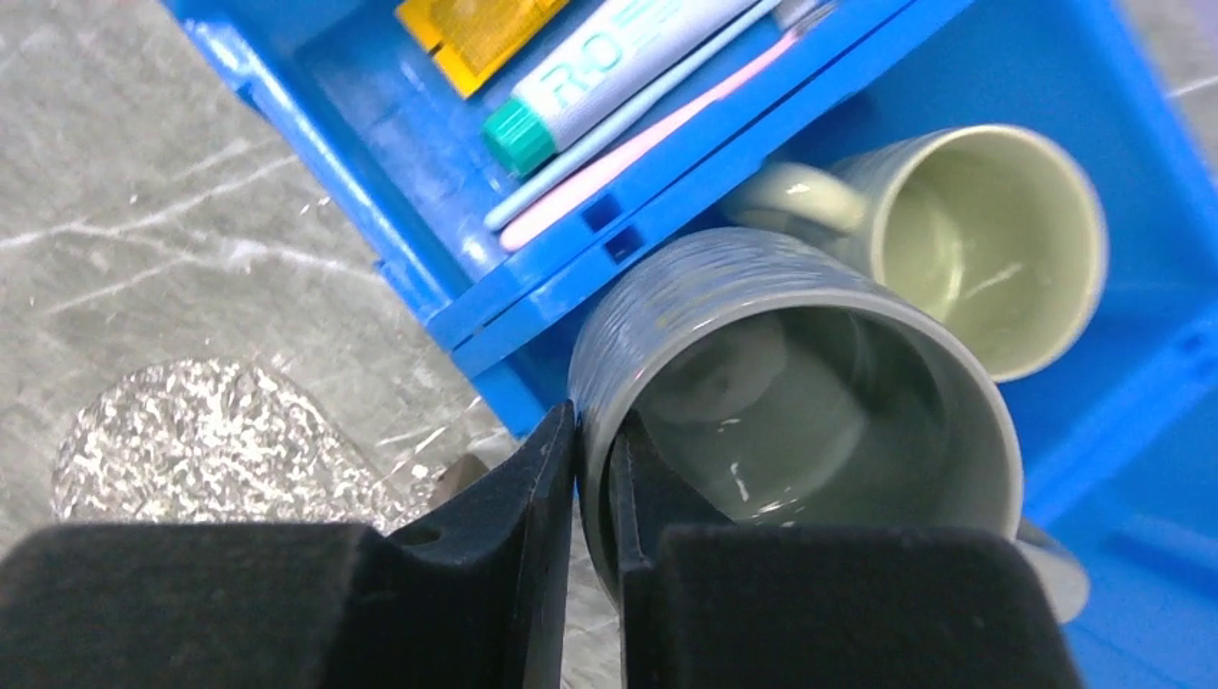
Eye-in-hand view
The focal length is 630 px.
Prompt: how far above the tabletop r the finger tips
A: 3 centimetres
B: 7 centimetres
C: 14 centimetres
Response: C: 14 centimetres

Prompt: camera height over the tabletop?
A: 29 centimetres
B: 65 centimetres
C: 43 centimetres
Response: A: 29 centimetres

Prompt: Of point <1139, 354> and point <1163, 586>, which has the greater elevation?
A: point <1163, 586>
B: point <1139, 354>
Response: B: point <1139, 354>

